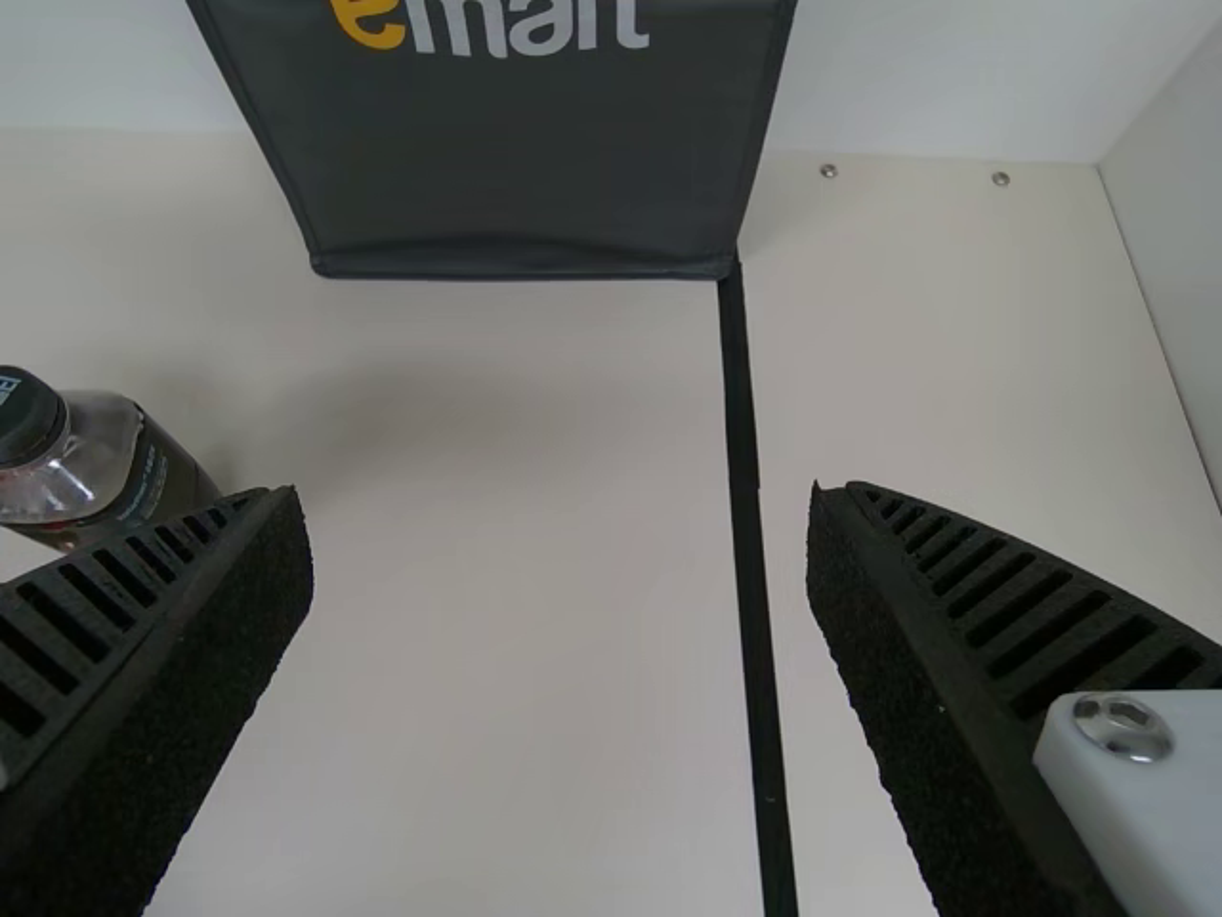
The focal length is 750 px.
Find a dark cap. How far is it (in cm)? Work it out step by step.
Location: (31, 405)
Endpoints: (33, 375), (33, 459)
Span in pixels = 459 - 375 = 84 px
Real span ≈ 3.4 cm
Depth = focal length * real span / span in pixels = 750 * 3.4 / 84 = 30.4 cm
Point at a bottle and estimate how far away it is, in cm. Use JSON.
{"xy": [90, 472], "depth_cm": 32.1}
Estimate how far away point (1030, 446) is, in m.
0.493
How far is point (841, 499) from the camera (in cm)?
10.8
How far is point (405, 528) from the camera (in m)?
0.449
